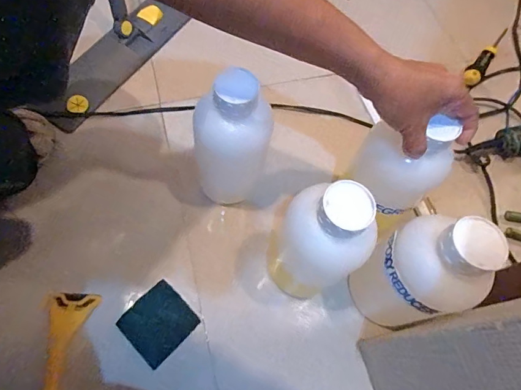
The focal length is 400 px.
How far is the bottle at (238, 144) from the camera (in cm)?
50.2
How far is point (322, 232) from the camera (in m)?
0.411
